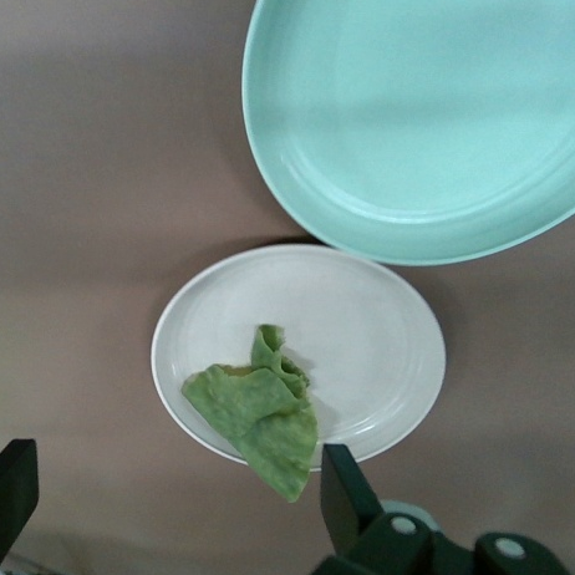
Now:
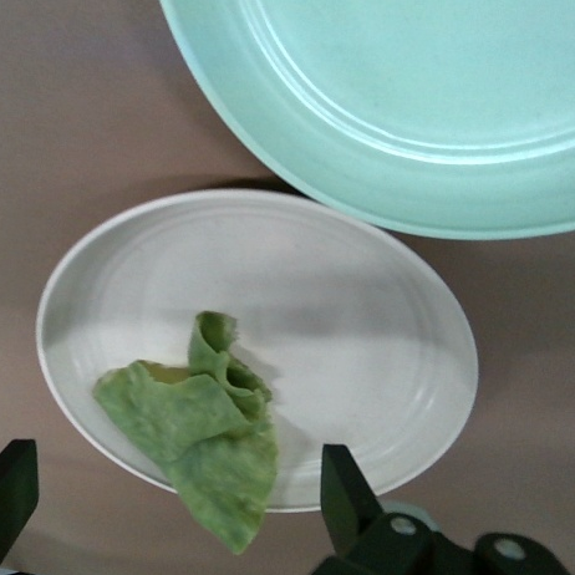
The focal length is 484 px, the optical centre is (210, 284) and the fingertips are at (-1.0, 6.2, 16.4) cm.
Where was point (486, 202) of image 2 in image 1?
[436, 243]
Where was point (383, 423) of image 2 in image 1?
[388, 396]
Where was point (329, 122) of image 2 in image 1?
[340, 204]
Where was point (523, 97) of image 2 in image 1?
[449, 184]
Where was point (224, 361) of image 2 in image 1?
[278, 357]
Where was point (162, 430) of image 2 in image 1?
[233, 413]
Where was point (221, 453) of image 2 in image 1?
[277, 426]
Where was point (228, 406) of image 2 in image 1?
[282, 389]
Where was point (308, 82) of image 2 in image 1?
[327, 182]
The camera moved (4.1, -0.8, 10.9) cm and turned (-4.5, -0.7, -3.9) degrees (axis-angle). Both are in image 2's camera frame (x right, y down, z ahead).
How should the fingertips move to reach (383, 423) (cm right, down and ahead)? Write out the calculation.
In image 1: (388, 396)
Lens distortion: small
Without the rotation = (388, 396) rotated by (4.5, 0.7, 3.9) degrees = (385, 369)
Shift in y = 369 - 423 = -54 px
Pixels from centre = 369 - 284 = 85 px
Depth = (focal length * move down - pixels from centre * move ahead) / shift = (484 * (-0.8) - 85 * 10.9) / (-54) = (-387.2 - 926.5) / (-54) = -1313.7 / (-54) = 24.3 cm
Right of the camera ~ 8.8 cm
Down from the camera ~ 7.1 cm
From the fingertips = (right, down, depth) - fingertips = (8.8, 7.1, 24.3) - (-1.0, 6.2, 16.4) = (9.8, 0.9, 7.9) cm
If I closed now, would that point be between the fingertips? no
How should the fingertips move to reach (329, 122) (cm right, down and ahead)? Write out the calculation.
In image 1: (340, 204)
Lens distortion: small
Without the rotation = (340, 204) rotated by (4.5, 0.7, 3.9) degrees = (355, 174)
Shift in y = 174 - 122 = 52 px
Pixels from centre = 174 - 284 = -110 px
Depth = (focal length * move down - pixels from centre * move ahead) / shift = (484 * (-0.8) - (-110) * 10.9) / 52 = (-387.2 - (-1199)) / 52 = 811.8 / 52 = 15.6 cm
Right of the camera = (x - centre x) * depth / focal length = (329 - 210) * 15.6 / 484 = 3.8 cm
Down from the camera = (y - centre y) * depth / focal length = (122 - 284) * 15.6 / 484 = -5.2 cm
From the fingertips = (right, down, depth) - fingertips = (3.8, -5.2, 15.6) - (-1.0, 6.2, 16.4) = (4.8, -11.4, -0.8) cm
If I closed now, would that point be between the fingertips? no
